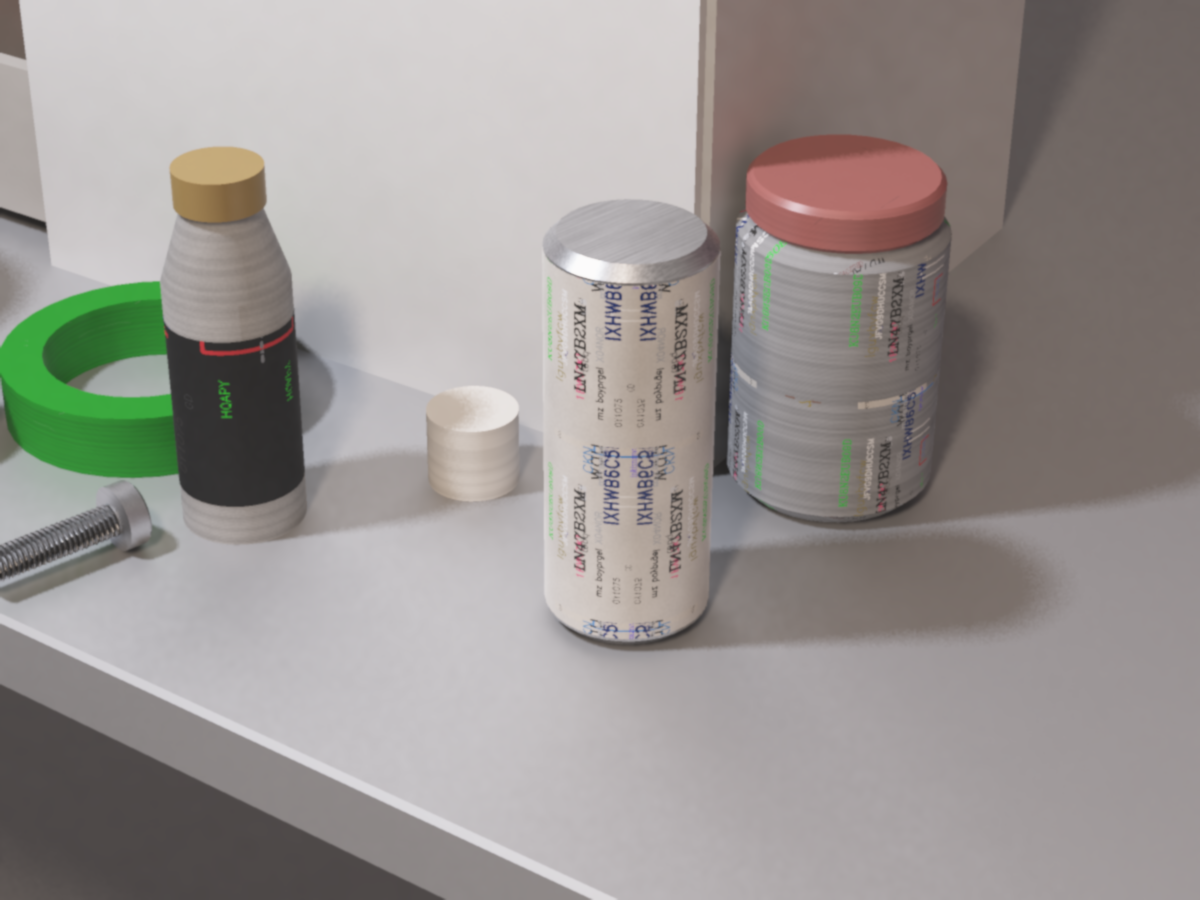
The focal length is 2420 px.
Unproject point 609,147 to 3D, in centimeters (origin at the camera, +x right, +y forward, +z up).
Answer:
(0.3, 80.9, 10.1)

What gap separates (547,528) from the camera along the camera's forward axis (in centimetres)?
76.2

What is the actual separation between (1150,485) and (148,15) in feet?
1.332

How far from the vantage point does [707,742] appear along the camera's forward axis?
724 millimetres

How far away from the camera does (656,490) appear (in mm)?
735

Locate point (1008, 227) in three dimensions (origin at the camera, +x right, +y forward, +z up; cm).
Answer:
(17.5, 103.4, 9.5)

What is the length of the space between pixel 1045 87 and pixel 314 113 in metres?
0.437

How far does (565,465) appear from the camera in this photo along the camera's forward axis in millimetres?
739

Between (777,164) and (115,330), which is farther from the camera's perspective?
(115,330)

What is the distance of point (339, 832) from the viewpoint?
0.721 metres

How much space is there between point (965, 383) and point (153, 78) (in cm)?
32.9

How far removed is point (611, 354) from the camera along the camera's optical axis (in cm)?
71.0

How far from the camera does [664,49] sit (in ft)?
2.556

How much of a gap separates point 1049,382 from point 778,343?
0.164 metres

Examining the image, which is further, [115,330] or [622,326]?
[115,330]

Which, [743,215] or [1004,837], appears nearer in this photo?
[1004,837]

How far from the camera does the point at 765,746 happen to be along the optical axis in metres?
0.722
